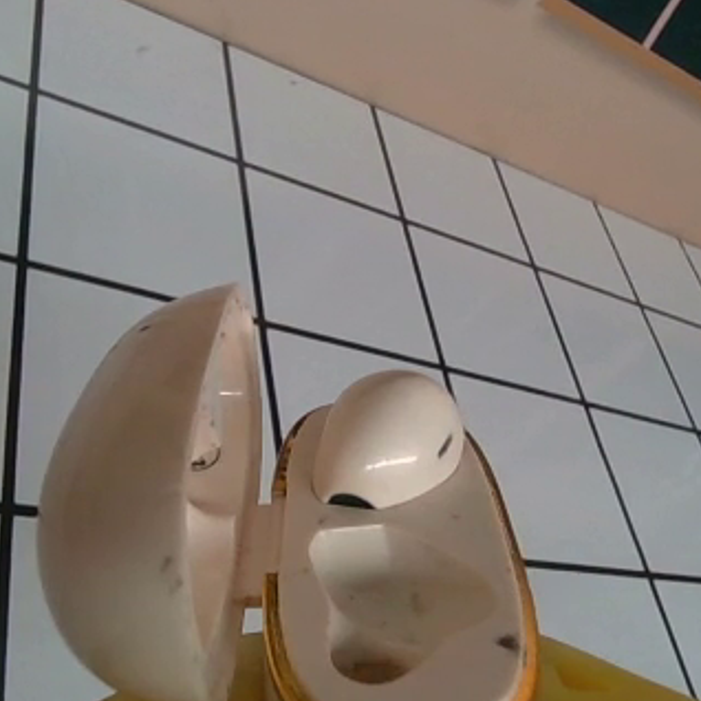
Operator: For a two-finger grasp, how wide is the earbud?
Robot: Approx. 1.4 cm.
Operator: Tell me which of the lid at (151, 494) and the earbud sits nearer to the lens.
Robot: The lid.
